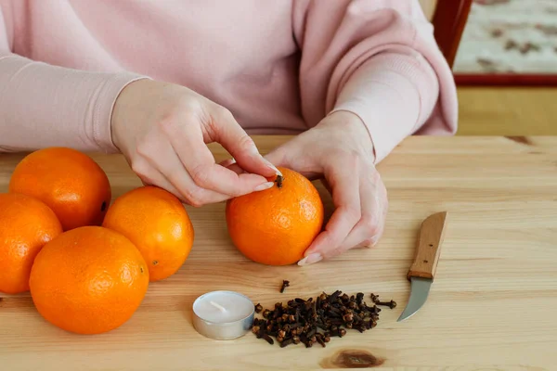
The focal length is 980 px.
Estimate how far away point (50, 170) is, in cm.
70.2
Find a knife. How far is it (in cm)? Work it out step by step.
Location: (424, 262)
Opposite edges: (408, 317), (438, 212)
Span in pixels = √((438 − 408)² + (317 − 212)²) = 109 px
True span ≈ 7.9 cm
Depth = focal length × true span / span in pixels = 980 × 7.9 / 109 = 71.0 cm
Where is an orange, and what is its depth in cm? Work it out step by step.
Location: (88, 280)
Opposite edges: (31, 290), (147, 270)
Span in pixels = √((147 − 31)² + (290 − 270)²) = 118 px
True span ≈ 7.4 cm
Depth = focal length × true span / span in pixels = 980 × 7.4 / 118 = 61.5 cm
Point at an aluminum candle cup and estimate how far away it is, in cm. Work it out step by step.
Location: (223, 314)
Opposite edges: (193, 315), (253, 314)
Span in pixels = √((253 − 193)² + (315 − 314)²) = 60 px
True span ≈ 4.0 cm
Depth = focal length × true span / span in pixels = 980 × 4.0 / 60 = 65.3 cm
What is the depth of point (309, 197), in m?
0.712
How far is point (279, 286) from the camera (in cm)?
69.5
